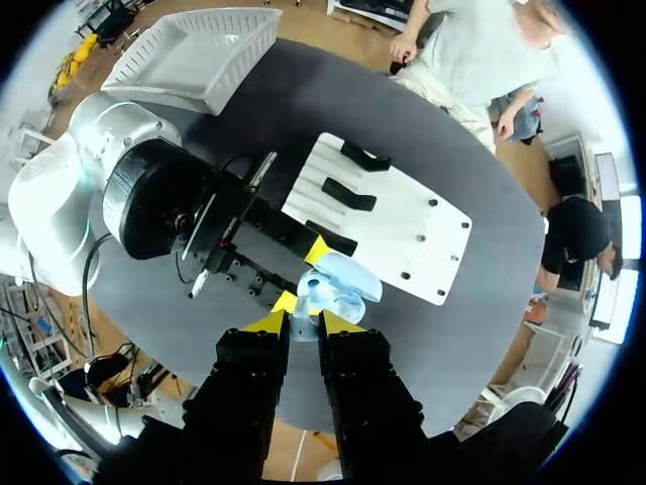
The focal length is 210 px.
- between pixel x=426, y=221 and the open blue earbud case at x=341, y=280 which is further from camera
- pixel x=426, y=221
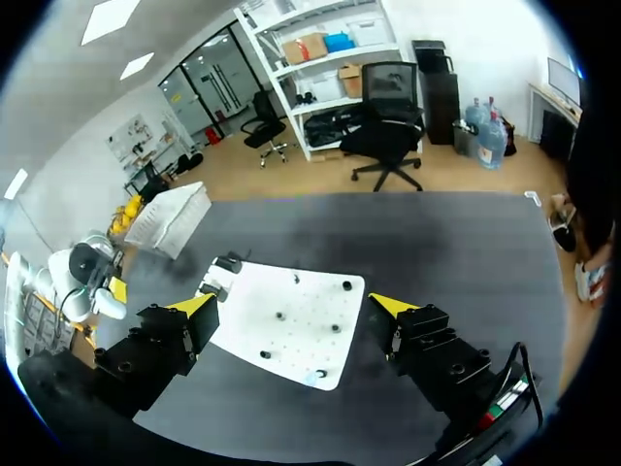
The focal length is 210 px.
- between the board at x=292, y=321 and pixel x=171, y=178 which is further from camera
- pixel x=171, y=178
